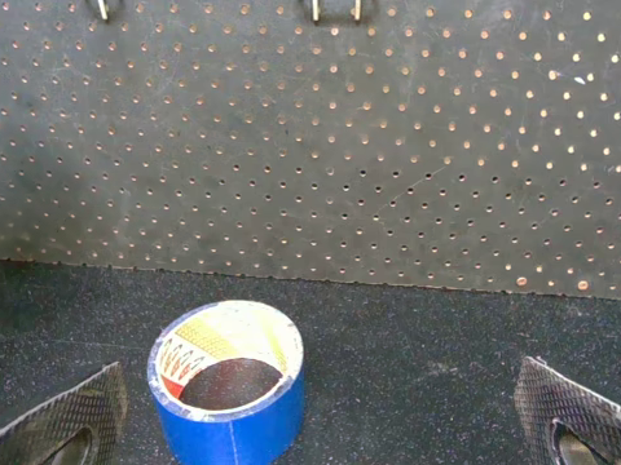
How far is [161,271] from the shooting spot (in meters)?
0.404

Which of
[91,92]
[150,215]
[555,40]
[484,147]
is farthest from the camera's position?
[150,215]

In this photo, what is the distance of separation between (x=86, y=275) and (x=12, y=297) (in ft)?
0.192

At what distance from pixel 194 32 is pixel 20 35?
142 millimetres

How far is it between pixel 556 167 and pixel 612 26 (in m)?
0.096

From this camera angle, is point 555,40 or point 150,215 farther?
point 150,215

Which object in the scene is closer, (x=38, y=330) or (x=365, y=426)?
(x=365, y=426)

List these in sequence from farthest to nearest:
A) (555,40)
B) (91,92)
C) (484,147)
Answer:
1. (91,92)
2. (484,147)
3. (555,40)

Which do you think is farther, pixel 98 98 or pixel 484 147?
pixel 98 98

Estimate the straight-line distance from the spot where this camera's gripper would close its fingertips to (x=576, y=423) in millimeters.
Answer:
51

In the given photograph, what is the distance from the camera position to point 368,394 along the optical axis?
10.88 inches

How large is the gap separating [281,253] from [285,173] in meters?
0.075

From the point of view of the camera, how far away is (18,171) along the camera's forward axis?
383 mm

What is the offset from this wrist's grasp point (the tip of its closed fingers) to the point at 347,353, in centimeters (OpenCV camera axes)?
(2.4, 5.7, 21.0)

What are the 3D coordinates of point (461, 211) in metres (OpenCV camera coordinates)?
(0.122, -0.017, 0.339)

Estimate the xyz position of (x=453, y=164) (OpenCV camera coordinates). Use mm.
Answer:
(110, -52, 323)

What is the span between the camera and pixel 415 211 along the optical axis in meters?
0.344

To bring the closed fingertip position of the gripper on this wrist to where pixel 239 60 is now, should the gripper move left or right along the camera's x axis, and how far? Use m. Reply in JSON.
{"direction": "left", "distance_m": 0.055}

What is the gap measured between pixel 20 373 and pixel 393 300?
0.284 metres

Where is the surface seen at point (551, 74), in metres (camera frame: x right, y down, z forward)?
(0.167, -0.109, 0.286)

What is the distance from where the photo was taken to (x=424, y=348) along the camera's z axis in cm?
31.2

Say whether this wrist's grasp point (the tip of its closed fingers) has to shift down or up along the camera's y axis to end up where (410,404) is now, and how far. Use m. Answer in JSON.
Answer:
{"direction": "down", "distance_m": 0.080}

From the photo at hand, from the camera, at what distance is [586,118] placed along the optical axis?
29.5cm

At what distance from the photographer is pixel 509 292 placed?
14.38 inches

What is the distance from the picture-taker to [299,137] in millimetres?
332

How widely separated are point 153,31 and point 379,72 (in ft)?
0.551

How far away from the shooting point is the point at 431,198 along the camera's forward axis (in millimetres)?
338
